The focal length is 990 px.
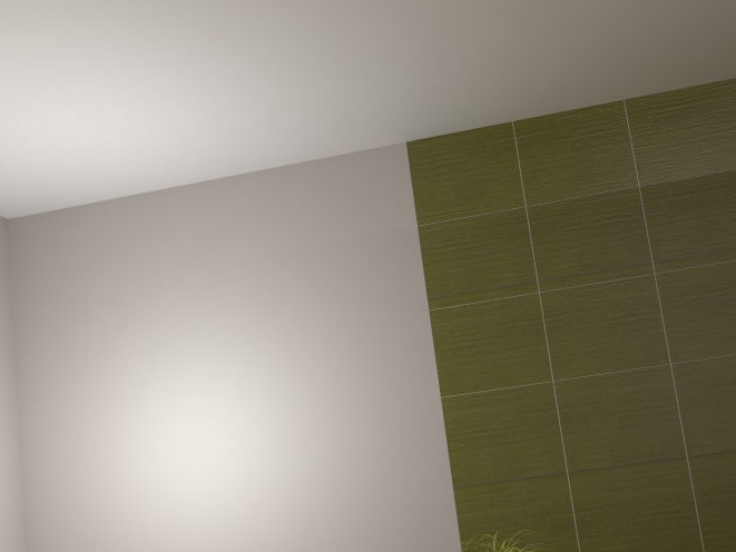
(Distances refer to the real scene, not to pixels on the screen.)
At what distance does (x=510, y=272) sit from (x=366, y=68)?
1.21 m

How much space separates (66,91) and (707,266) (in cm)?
281

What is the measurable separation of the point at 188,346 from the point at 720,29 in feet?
9.18

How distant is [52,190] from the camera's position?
490cm

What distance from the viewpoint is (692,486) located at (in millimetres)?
4225

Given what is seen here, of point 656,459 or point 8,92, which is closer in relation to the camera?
point 8,92

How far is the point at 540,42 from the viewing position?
3950 millimetres

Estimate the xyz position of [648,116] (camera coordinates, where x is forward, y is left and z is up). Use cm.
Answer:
(460, -130, 74)

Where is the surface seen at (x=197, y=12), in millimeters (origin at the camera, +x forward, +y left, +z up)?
(3415, 577, 890)

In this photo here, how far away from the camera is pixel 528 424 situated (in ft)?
14.5

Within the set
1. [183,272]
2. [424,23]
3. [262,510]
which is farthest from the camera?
[183,272]

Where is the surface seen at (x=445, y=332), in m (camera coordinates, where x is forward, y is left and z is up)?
(4.60, -0.36, -0.26)

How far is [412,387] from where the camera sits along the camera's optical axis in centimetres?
458

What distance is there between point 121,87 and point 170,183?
3.72 feet

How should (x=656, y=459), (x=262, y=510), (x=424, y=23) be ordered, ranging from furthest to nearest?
(x=262, y=510)
(x=656, y=459)
(x=424, y=23)

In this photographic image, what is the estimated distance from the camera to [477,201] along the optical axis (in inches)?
185

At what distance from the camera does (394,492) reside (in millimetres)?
4502

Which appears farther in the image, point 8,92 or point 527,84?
point 527,84

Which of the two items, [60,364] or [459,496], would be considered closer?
[459,496]

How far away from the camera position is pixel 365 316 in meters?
4.70

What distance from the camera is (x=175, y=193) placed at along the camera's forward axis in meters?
5.05

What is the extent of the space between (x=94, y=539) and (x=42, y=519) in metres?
0.29

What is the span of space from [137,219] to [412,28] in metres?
2.01
